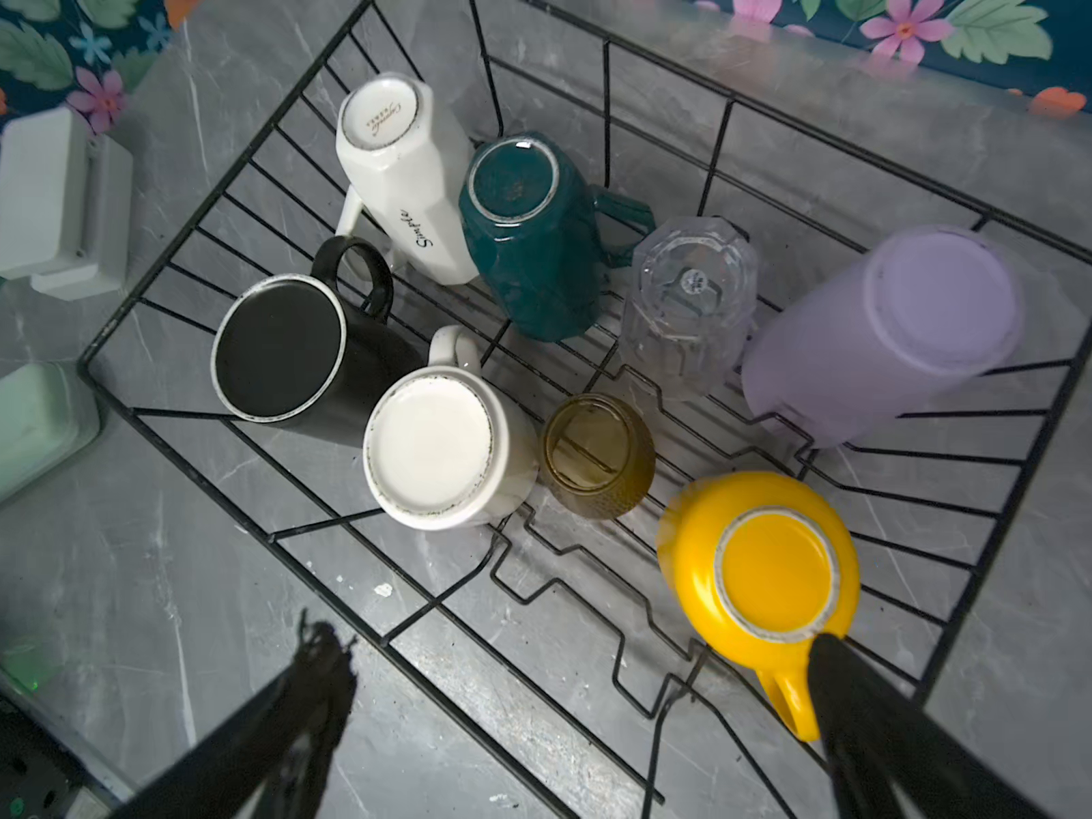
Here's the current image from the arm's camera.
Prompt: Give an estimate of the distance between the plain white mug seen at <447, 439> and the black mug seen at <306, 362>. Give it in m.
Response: 0.085

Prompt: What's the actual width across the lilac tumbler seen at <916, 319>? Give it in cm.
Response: 6.4

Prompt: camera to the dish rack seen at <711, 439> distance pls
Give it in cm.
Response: 32.8

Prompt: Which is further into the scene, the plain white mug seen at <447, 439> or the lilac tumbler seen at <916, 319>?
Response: plain white mug

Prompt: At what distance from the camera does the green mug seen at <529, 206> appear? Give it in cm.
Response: 22.5

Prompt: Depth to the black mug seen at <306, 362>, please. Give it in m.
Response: 0.243

